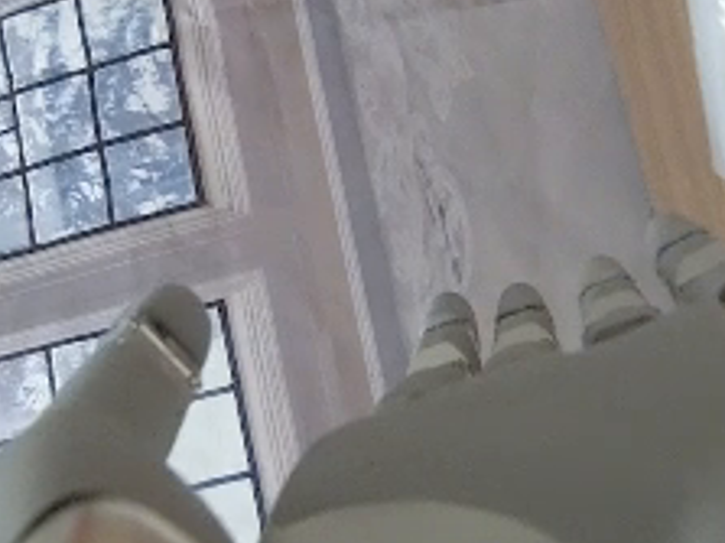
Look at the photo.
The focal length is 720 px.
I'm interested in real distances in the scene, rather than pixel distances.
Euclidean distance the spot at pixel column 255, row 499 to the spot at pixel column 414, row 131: 25.4 centimeters
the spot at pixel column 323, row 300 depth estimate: 50.6 centimeters
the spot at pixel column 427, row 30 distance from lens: 49.6 centimeters
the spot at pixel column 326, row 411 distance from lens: 50.8 centimeters
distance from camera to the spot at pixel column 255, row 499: 51.5 centimeters
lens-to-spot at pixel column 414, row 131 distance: 49.7 centimeters
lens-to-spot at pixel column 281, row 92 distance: 50.8 centimeters
